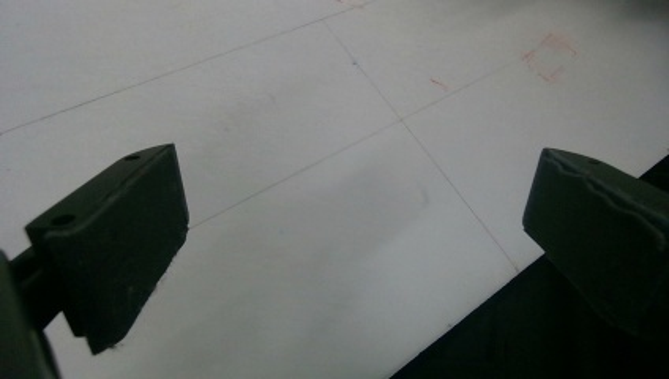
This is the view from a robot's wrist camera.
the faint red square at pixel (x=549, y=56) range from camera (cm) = 25
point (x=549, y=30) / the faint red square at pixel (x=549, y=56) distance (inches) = 1
